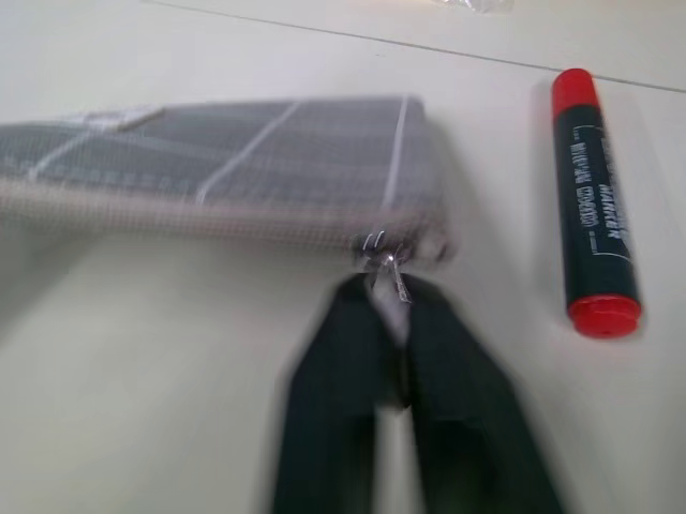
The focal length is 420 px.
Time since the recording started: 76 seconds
Could you estimate how far the spot at pixel (345,123) is from the camera (mm)? Format: JSON

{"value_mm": 136}

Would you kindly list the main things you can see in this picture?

I can see a dark gripper, a folded grey checked cloth and a red and black marker on a white surface.

Check if the red marker near (595,205) is closer to camera than the spot at pixel (196,222). Format: JSON

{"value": false}

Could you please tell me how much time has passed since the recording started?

It has been 76 seconds since the recording started.

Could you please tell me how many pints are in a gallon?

There are 8 pints in a gallon.

What depth does the camera see the spot at pixel (656,217) at (mm)? Format: JSON

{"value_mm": 148}

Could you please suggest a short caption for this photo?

Gripper holding folded checked cloth

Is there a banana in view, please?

No, there is no banana in view.

Which is farther out, the spot at pixel (547,265) or the spot at pixel (649,351)? Format: JSON

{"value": "spot at pixel (547,265)"}

